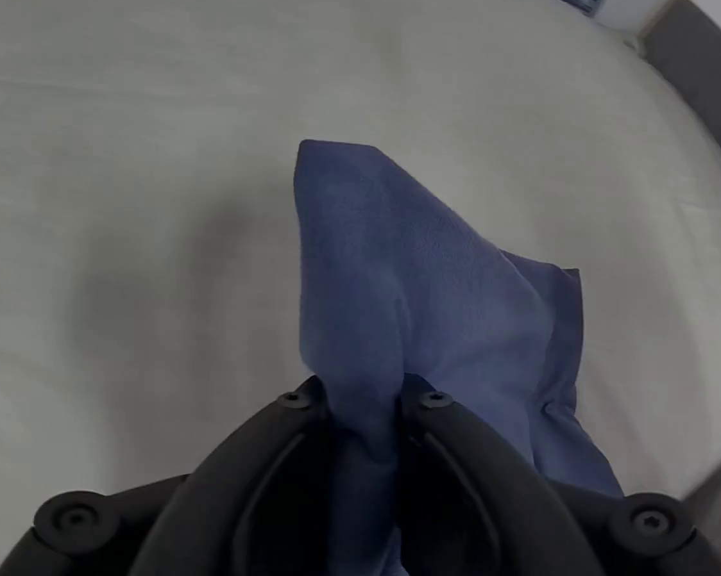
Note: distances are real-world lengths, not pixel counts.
Operator: If I drew a straight line from pixel <610, 318> to pixel <562, 118>, how long would it be?
Robot: approx. 26.1 centimeters
Operator: Estimate, in the real 3D scene, the distance from pixel <263, 70> to pixel <215, 255>.
Robot: approx. 16.0 centimeters
Operator: In this image, is pixel <610, 318> over 20 centimeters away from the camera? True or false?
Robot: true
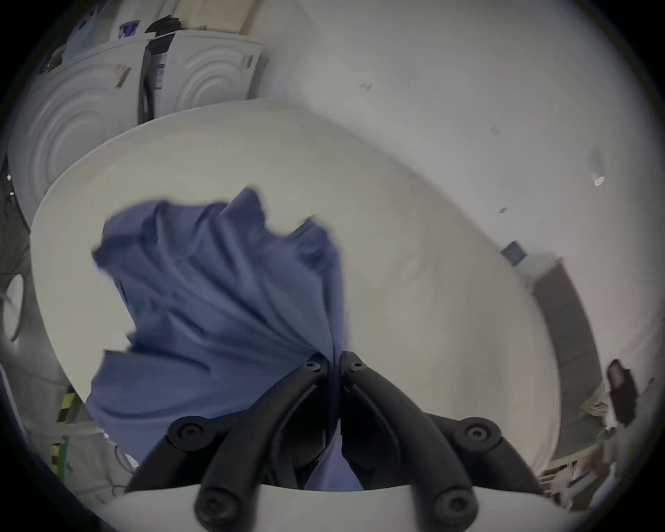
Operator: If I drew a straight line from pixel <475, 160> to pixel <452, 194>, how long would it be?
Robot: approx. 23.5 centimeters
Operator: Estimate, in the real 3D scene, the distance from pixel <440, 319> to pixel <377, 112>.
Robot: approx. 97.8 centimeters
Operator: In this image, is pixel <374, 102> over 200 centimeters away from the camera? True or false?
Robot: false
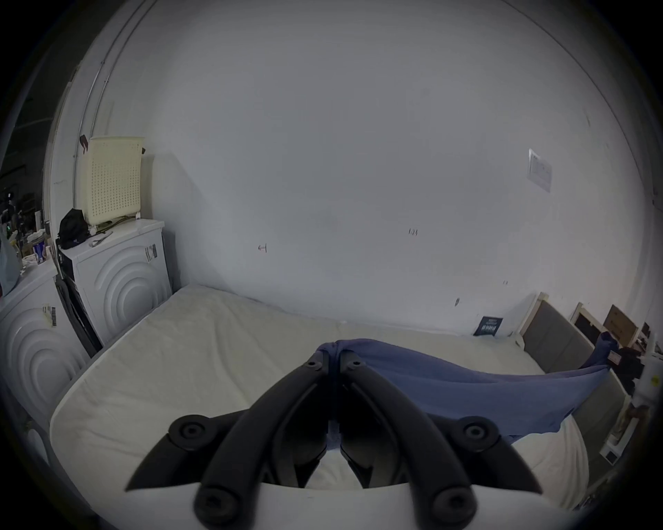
Operator: If I drew a straight line from pixel <385, 151> to pixel <272, 116>, how long would it be?
Robot: approx. 50.0 centimeters
Operator: Estimate, in the real 3D scene, the distance from pixel <459, 354> to pixel <291, 108>.
Robot: approx. 131.5 centimeters
Operator: In this image, is pixel <385, 151> over 130 centimeters away from the camera? True or false?
Robot: false
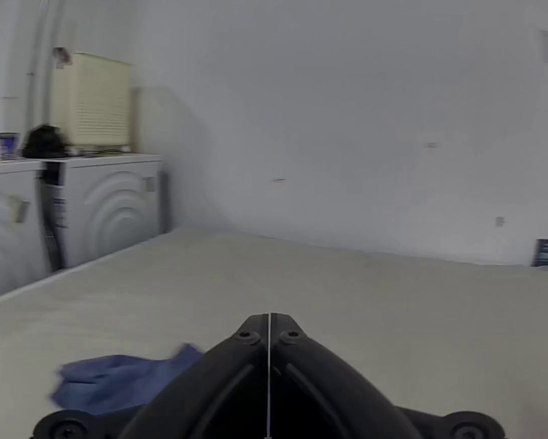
Operator: If I drew a straight line from pixel <154, 105> to pixel <438, 91>, how long would it be?
Robot: approx. 143.7 centimeters
Operator: Estimate, in the real 3D scene, the distance from pixel <398, 140> to pixel <385, 128>.
Robot: approx. 7.3 centimeters
Operator: In this image, is pixel <438, 91> over 200 centimeters away from the camera? True or false?
Robot: false
